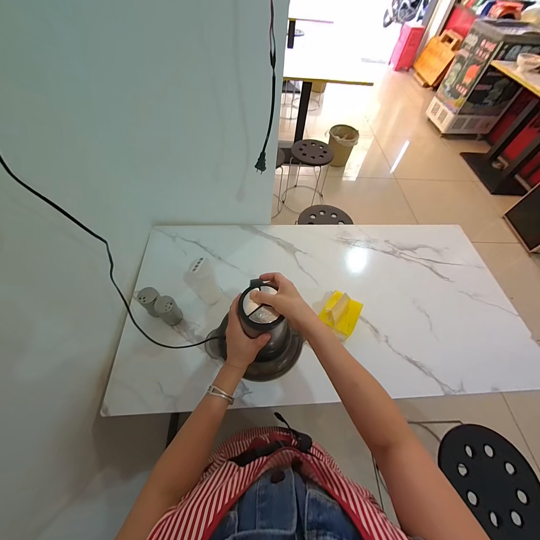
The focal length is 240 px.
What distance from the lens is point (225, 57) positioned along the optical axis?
1.619ft

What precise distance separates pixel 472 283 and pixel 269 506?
88.9cm

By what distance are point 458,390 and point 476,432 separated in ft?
1.252

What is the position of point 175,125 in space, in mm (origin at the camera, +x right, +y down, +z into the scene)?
(-221, -339, 562)

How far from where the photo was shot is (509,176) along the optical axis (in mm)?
2022

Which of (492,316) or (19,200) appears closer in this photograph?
(19,200)

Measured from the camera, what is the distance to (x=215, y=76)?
1.691 ft

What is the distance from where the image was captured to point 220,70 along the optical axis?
509mm

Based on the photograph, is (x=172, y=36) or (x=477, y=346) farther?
(x=477, y=346)

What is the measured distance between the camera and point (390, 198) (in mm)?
2073

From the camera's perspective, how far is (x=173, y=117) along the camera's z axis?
0.549 meters

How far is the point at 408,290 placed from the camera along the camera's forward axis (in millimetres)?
777

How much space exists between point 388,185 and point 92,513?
8.146 ft

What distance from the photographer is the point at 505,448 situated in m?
0.797

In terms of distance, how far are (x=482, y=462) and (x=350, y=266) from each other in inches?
29.96

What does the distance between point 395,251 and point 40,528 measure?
1.091 meters

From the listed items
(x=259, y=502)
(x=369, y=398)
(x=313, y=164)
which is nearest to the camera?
(x=259, y=502)

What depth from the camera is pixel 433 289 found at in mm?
773

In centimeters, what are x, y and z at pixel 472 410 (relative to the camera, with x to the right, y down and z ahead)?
(99.0, 68.7, 117.2)

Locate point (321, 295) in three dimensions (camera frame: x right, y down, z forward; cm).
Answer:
(15.9, 7.9, 74.3)

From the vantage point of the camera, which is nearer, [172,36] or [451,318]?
[172,36]

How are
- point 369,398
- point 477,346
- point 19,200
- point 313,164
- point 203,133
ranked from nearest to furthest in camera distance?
point 369,398, point 19,200, point 203,133, point 477,346, point 313,164

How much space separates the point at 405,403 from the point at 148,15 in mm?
1652
